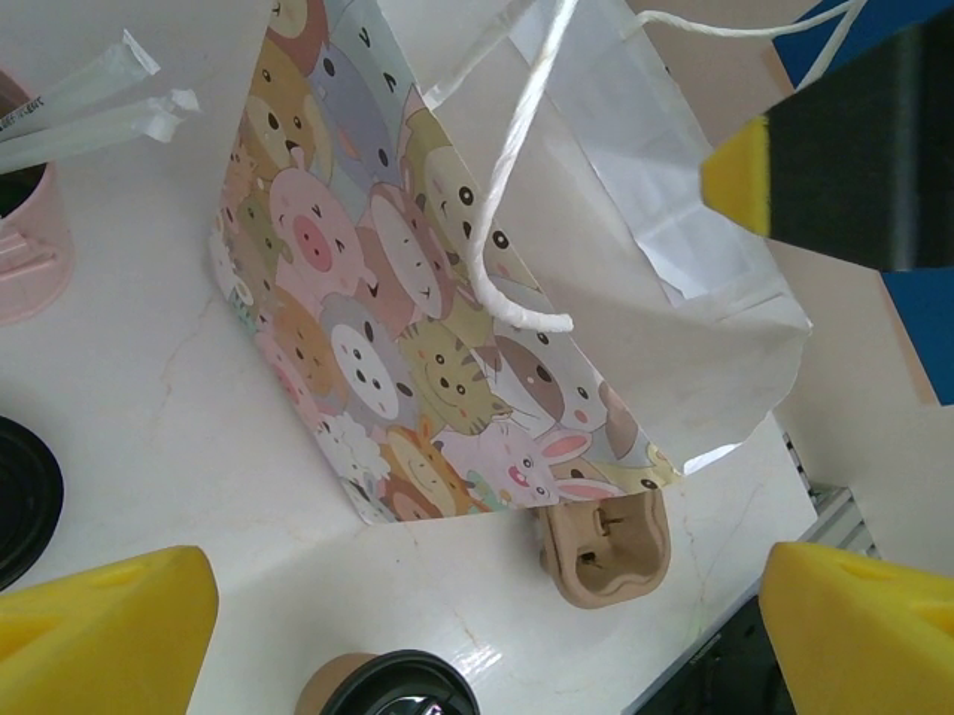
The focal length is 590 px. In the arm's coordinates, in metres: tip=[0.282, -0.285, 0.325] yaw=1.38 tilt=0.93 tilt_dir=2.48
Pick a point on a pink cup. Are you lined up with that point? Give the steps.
Pink cup: at (23, 240)
Where the gripper would land if it went straight down: (221, 572)
Offset right in the image ≈ -0.113 m
Offset up in the image ≈ 0.137 m
Image right, in the arm's axes = (cos(yaw), sin(yaw)) = (cos(1.38), sin(1.38)) = (0.190, 0.982)
Image up, in the arm's axes = (-sin(yaw), cos(yaw)) = (-0.982, 0.190)
Move = offset right × image right + offset up × image up = -0.113 × (0.190, 0.982) + 0.137 × (-0.982, 0.190) = (-0.156, -0.085) m
Goal = tip + move = (0.282, -0.285) + (-0.156, -0.085) = (0.126, -0.370) m
Distance to move = √((-0.156)² + (-0.085)²) = 0.178 m
Lined up (within 0.02 m)? 0.178 ≥ 0.02, so no
